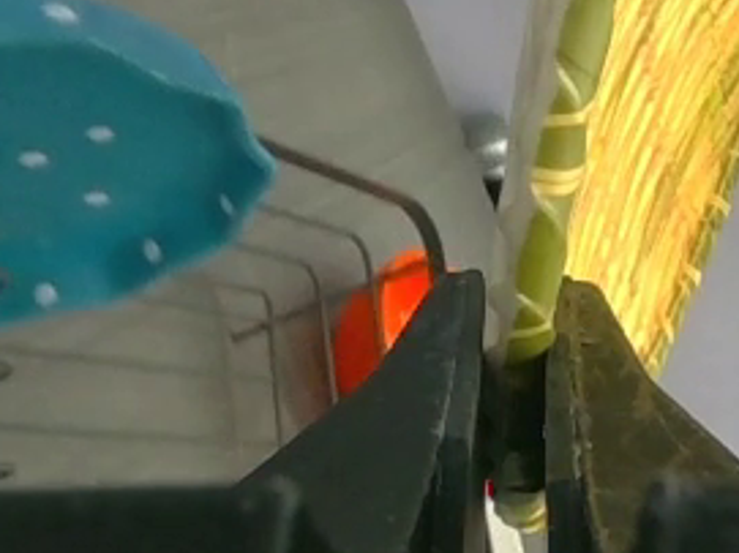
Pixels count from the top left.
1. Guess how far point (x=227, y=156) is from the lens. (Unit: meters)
Around 0.370 meters.
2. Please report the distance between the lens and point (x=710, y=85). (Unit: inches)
It's about 8.7 inches away.
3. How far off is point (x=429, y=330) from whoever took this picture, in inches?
It's 4.6 inches away.
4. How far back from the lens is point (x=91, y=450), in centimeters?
I'd say 52.1 centimeters.
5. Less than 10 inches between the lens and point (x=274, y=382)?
No
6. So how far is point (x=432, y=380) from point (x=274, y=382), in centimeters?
Best guess: 53.0 centimeters.
